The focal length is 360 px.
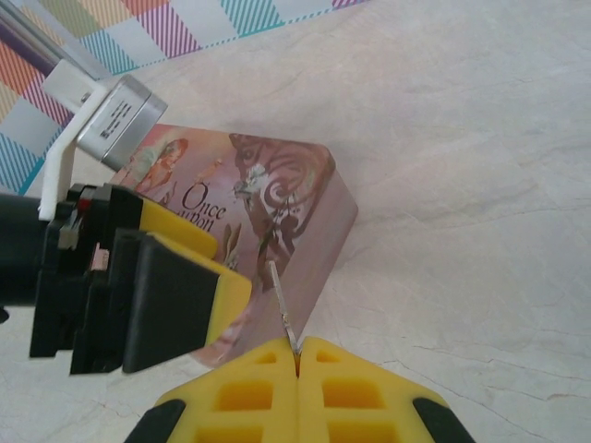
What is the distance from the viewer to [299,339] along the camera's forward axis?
0.304 m

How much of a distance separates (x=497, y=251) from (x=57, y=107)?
886 mm

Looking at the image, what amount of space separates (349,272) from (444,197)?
0.103 m

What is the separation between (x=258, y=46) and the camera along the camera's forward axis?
56.0 centimetres

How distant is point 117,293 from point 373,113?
0.323 metres

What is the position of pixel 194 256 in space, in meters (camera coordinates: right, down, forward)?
(-0.046, 0.016, 0.172)

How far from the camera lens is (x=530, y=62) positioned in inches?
13.21

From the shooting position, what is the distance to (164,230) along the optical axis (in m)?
0.252

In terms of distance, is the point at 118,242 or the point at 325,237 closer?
the point at 118,242

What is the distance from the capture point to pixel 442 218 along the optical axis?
0.300 m

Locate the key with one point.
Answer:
[283,305]

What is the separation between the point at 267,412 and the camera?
6.1cm

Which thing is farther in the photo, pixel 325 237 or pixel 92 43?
pixel 92 43

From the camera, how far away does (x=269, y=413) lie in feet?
0.198

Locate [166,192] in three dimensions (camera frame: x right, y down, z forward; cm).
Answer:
(-11.5, -2.8, 33.3)

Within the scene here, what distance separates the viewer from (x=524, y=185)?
0.284m

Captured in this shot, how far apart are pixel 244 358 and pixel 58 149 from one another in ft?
0.456
